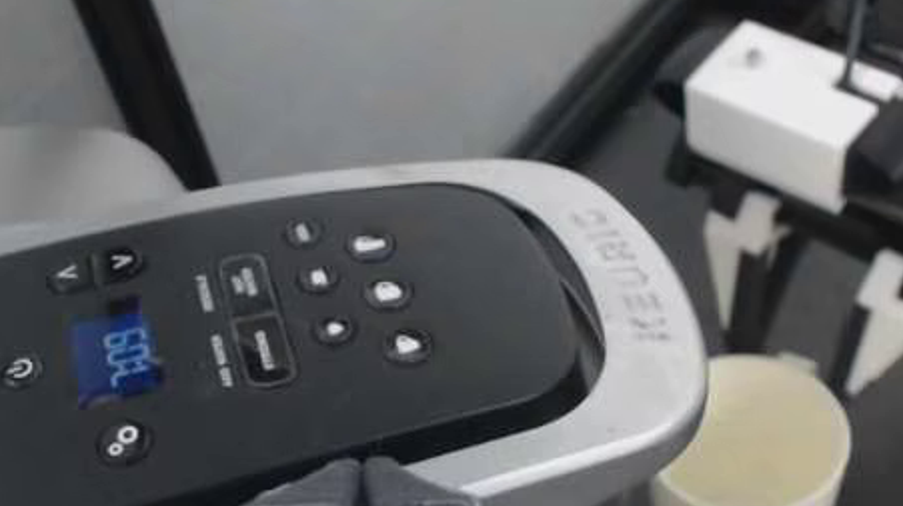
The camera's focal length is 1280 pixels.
> Let me know whether the small blue display exceeds 0.04 m in width. (Y/N)
N.
> Where along the depth axis is the small blue display, counting from the camera? Round it.
0.26 m.
